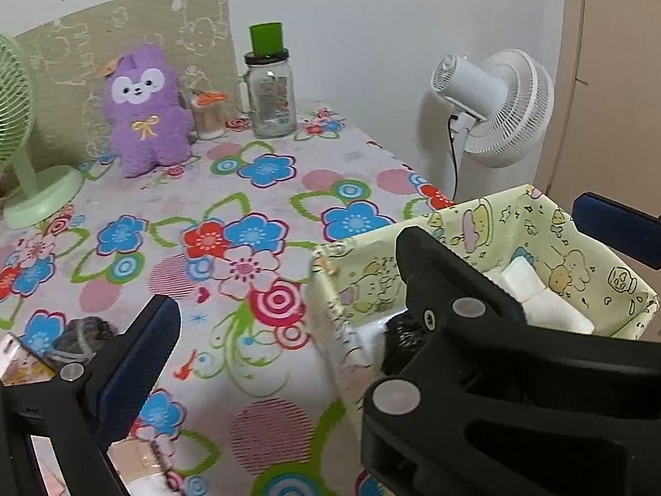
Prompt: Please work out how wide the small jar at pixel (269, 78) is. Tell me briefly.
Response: 7.3 cm

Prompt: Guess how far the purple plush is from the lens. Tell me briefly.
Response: I'd say 48.4 cm.

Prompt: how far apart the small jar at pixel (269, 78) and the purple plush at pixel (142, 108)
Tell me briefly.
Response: About 20.5 cm apart.

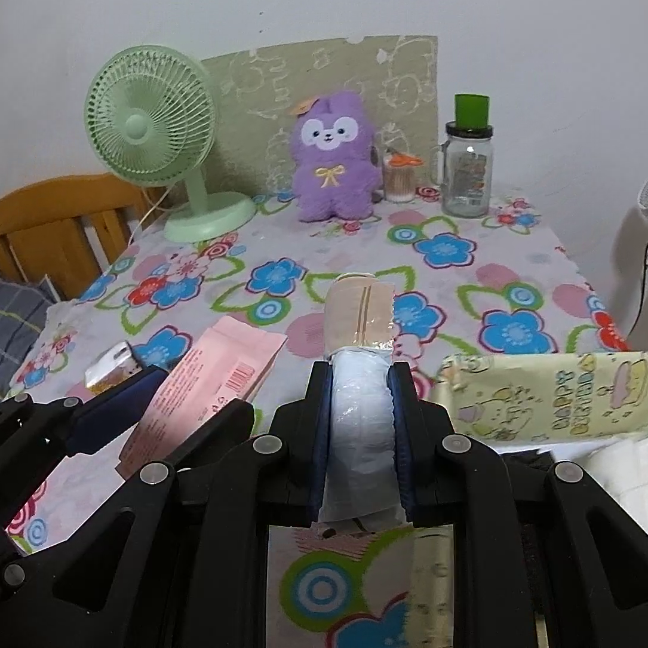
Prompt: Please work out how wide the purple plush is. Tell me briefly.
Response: 12.2 cm

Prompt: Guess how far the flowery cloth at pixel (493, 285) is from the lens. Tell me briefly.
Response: I'd say 40.3 cm.

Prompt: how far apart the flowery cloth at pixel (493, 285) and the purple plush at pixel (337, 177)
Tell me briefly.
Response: About 27.7 cm apart.

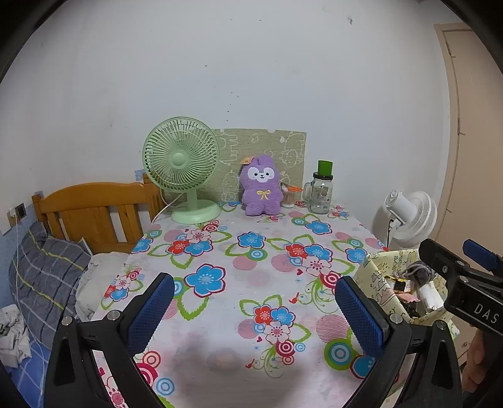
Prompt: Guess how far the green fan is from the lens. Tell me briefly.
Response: I'd say 44.8 cm.

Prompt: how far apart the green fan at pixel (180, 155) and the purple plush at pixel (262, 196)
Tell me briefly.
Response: About 29.1 cm apart.

